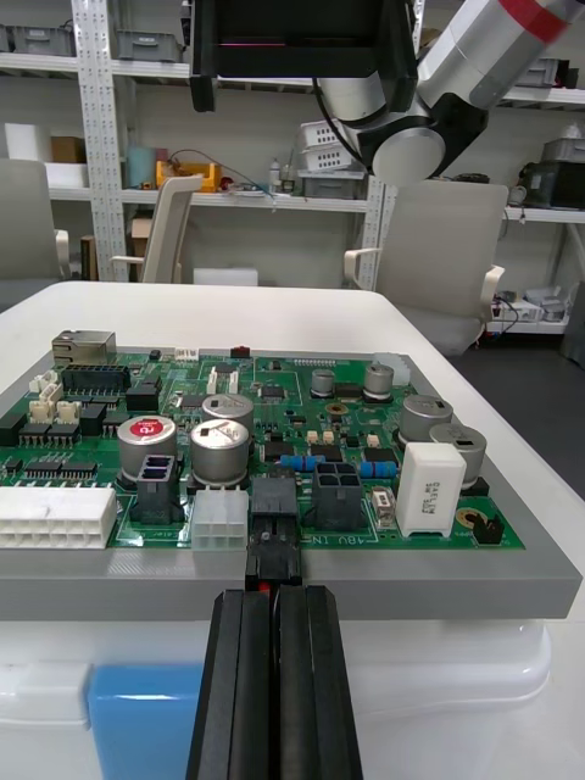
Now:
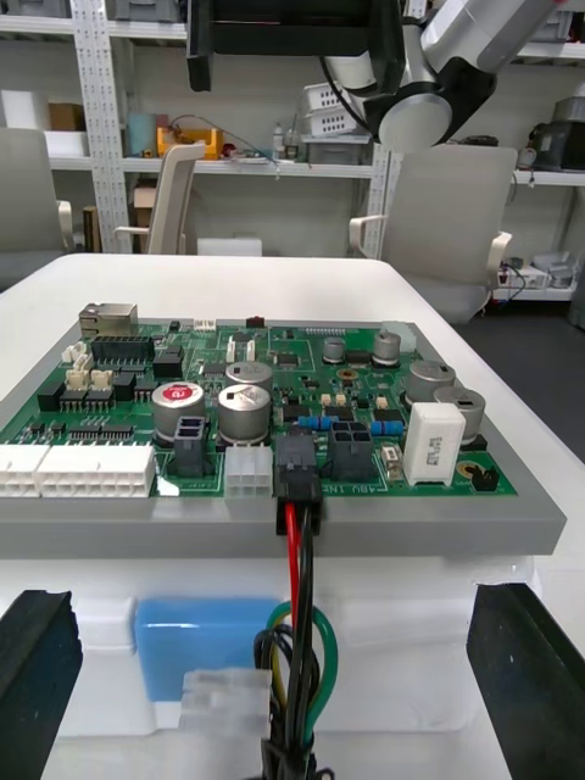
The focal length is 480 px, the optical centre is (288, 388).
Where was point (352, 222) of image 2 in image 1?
[347, 254]
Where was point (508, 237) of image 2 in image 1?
[501, 271]
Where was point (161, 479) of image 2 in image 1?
[122, 526]
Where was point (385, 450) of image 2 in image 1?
[376, 495]
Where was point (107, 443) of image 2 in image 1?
[64, 484]
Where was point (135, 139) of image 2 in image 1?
[135, 172]
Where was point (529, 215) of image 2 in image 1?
[520, 250]
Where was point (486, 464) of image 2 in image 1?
[489, 513]
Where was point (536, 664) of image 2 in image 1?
on the gripper
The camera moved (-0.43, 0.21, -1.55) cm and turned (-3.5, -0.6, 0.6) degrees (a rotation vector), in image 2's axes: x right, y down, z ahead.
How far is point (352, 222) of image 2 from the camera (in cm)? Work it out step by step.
Match in image 1: (347, 254)
Lens distortion: small
Without the rotation = (347, 254) rotated by (3.5, 0.6, -0.6) degrees = (352, 221)
Disparity in y = 221 − 222 = -1 px, too small to triangulate
Depth ≈ 186.9 cm
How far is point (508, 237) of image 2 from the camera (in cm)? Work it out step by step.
Match in image 1: (501, 271)
Lens distortion: small
Without the rotation = (501, 271) rotated by (3.5, 0.6, -0.6) degrees = (509, 236)
Disparity in x = 509 − 508 = 1 px, too small to triangulate
Depth ≈ 175.2 cm
